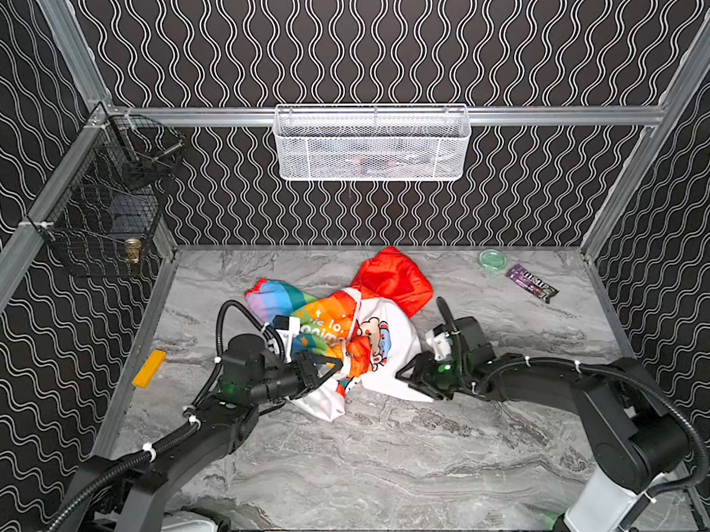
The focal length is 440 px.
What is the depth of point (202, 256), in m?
1.208
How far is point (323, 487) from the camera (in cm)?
83.4
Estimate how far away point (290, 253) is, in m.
1.223
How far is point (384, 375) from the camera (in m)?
0.944
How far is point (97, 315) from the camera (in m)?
0.937
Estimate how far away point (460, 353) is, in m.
0.773
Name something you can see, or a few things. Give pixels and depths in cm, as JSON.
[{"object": "green round lid", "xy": [491, 259], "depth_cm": 118.7}, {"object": "brass fitting in basket", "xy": [132, 246], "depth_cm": 81.9}, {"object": "yellow block", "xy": [152, 366], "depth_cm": 98.7}, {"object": "purple snack wrapper", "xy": [518, 274], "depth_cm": 114.8}]
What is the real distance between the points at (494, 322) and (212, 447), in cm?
72.7
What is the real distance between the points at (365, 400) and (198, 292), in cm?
52.1
